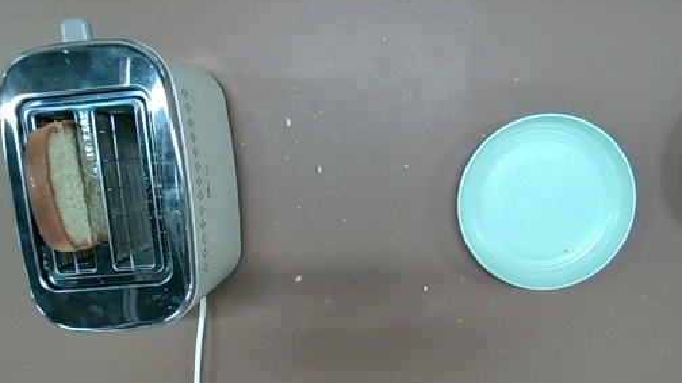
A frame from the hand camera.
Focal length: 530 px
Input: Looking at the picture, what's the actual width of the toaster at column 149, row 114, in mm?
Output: Something like 212 mm.
